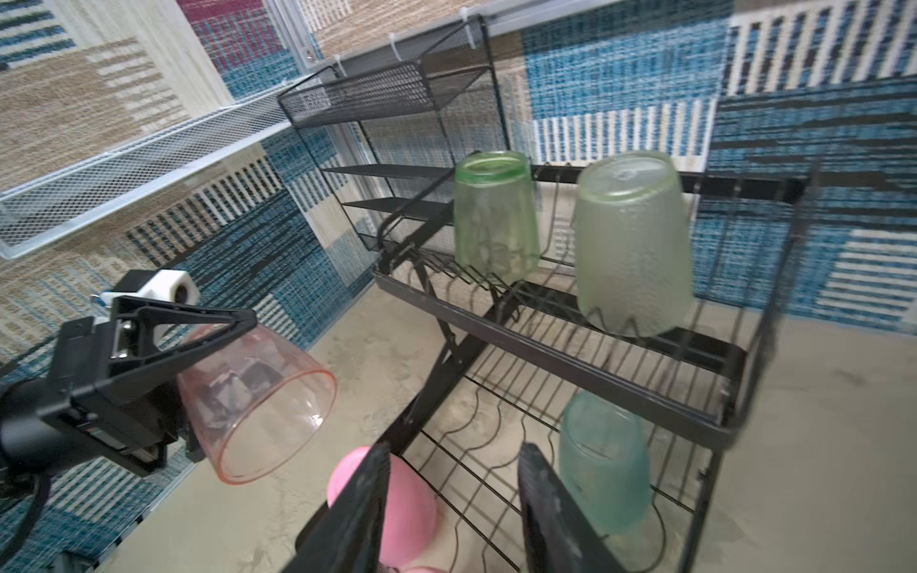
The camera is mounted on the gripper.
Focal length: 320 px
How far to the side of the end effector does the frosted teal cup at pixel (606, 461) lie?
Answer: 11.2 centimetres to the right
How far must you still advance to be level with the frosted teal cup at pixel (606, 461)?
Answer: 9.0 centimetres
